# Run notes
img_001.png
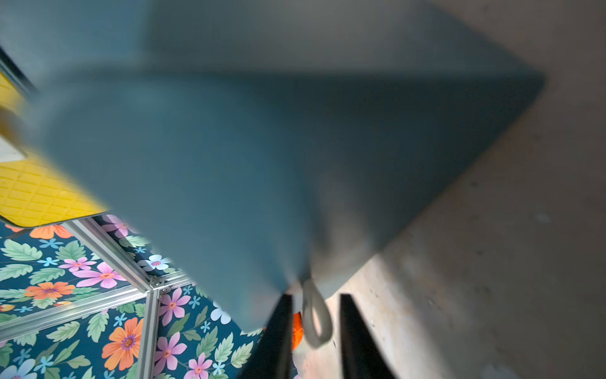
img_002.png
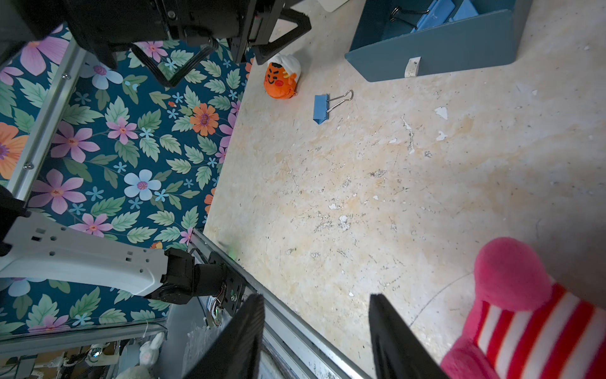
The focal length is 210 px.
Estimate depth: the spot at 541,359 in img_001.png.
2 inches.
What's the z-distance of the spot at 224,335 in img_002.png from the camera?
3 inches.
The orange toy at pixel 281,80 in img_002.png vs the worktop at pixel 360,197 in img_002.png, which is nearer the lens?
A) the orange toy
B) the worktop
B)
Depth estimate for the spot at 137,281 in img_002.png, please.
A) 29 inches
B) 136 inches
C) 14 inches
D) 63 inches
C)
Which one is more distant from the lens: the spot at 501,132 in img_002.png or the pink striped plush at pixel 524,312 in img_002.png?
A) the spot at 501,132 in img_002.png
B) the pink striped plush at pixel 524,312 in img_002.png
A)
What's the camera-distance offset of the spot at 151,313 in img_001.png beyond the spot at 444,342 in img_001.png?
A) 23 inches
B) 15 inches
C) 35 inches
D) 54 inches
A)
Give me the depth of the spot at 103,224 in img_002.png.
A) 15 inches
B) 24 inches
B)
